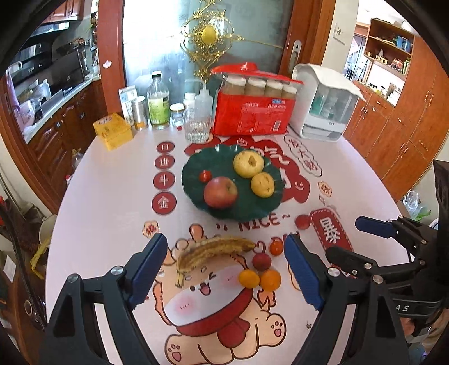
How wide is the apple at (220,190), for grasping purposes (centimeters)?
My estimate is 7 cm.
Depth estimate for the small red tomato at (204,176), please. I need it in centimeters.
About 39 cm from the camera.
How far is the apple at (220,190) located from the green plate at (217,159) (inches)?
Approximately 6 in.
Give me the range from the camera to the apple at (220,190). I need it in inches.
About 13 in.
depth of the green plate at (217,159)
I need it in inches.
The green plate at (217,159) sits about 18 in away.
